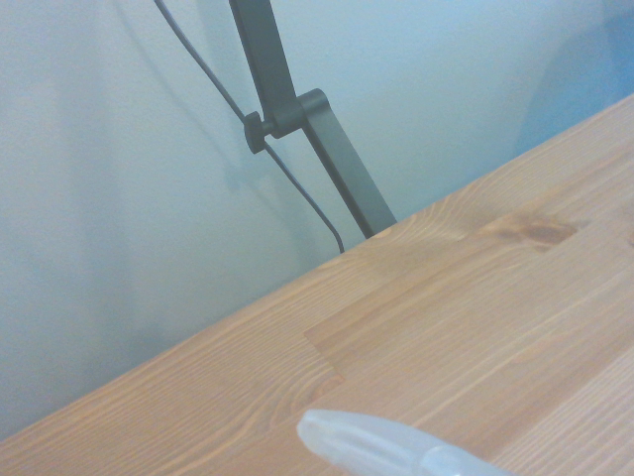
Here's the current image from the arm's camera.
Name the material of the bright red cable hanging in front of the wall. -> The cable is dark, not red; its material isn't clear.
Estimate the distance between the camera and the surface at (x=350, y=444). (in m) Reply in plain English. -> In camera coordinates, the surface at (x=350, y=444) has a depth of 0.312 meters.
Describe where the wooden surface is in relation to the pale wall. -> The wooden surface is in front of the pale wall.
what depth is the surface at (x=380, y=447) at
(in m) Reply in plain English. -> Relative to the camera, the surface at (x=380, y=447) sits at a depth of 0.307 meters.
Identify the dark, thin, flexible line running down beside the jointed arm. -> A cable.
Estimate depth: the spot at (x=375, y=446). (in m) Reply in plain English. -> Seen from the camera, the spot at (x=375, y=446) lies at a depth of 0.308 meters.
